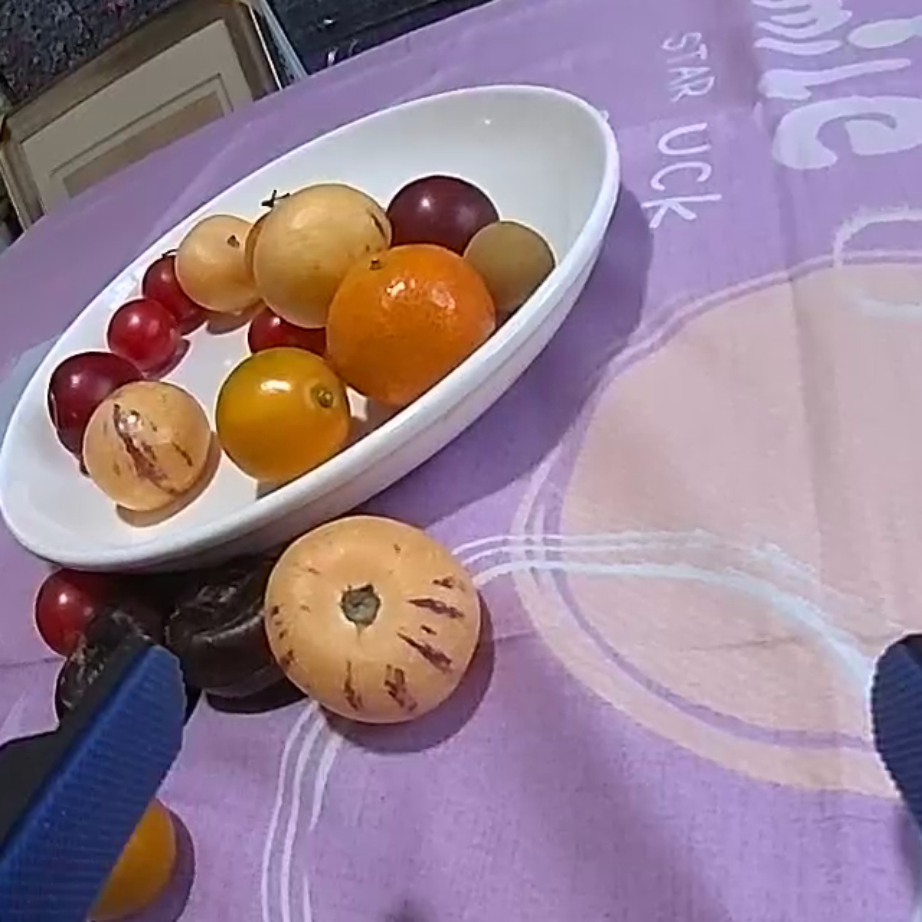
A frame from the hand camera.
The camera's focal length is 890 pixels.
Judging by the image, how wide do you think the tan fruit at (375, 617) is? A rough figure will do. 5 cm
depth from camera for the orange fruit at (414, 311)
A rough figure will do. 24 cm
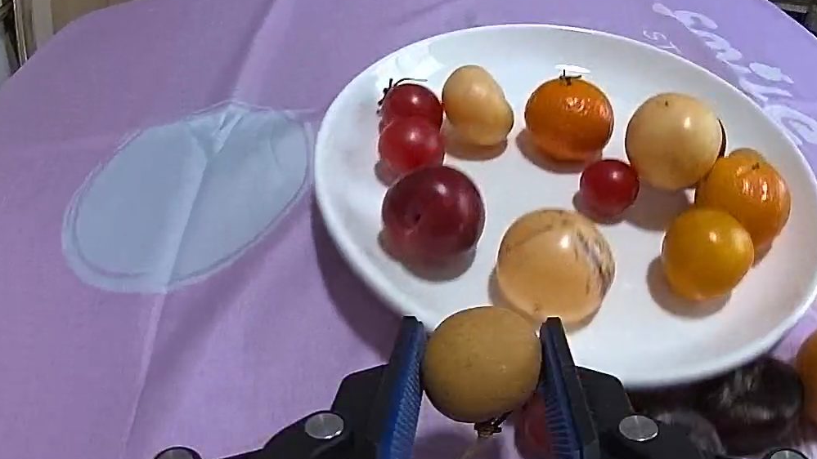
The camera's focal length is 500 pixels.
Judging by the image, how wide do you think the red tomato at (609, 184) is? A rough figure will do. 3 cm
depth from camera for the red tomato at (609, 184)
A rough figure will do. 23 cm
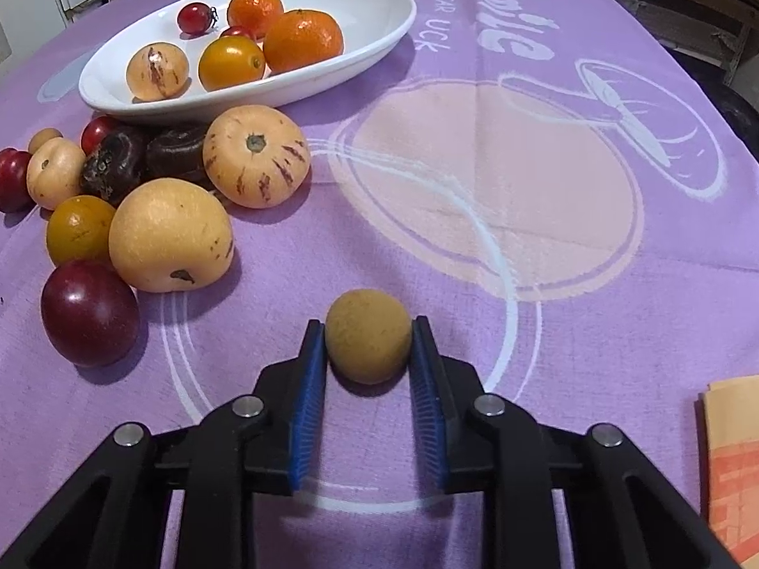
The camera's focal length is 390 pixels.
Judging by the image, how wide do you think the small tan round fruit at (366, 322) is? A rough figure will do. 3 cm
depth from camera for the yellow tomato at (231, 59)
A rough figure will do. 19 cm
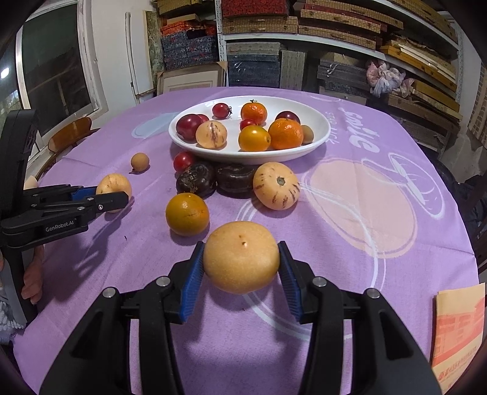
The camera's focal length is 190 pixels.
Judging by the image, how wide do you think the bigger yellow fruit at (240, 255) is? A rough figure will do. 4 cm
depth from camera for the bigger yellow fruit at (240, 255)
A rough figure will do. 10 cm
